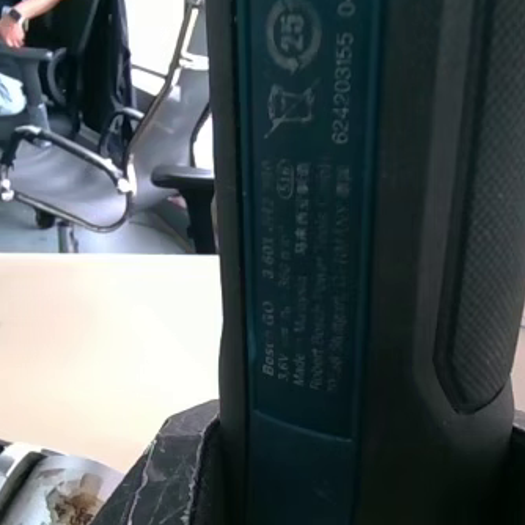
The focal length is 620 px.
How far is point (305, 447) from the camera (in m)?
0.069
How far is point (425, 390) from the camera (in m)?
0.065
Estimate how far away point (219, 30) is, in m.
0.060
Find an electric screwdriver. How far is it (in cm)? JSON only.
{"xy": [385, 102], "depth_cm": 5.6}
